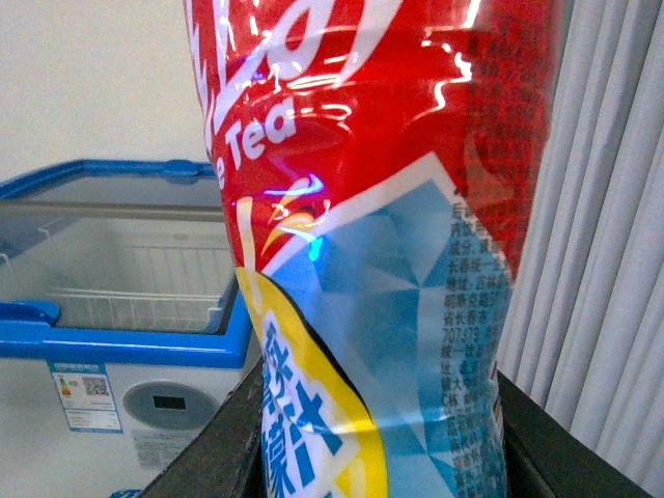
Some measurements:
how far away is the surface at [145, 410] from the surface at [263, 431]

0.521 meters

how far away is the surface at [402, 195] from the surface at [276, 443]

0.044 meters

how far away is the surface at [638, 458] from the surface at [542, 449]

0.490 meters

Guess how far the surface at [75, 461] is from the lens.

0.556 meters

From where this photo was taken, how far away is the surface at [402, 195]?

0.056 meters

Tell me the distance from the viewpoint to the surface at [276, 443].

0.067 meters

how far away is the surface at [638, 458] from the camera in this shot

0.422 meters

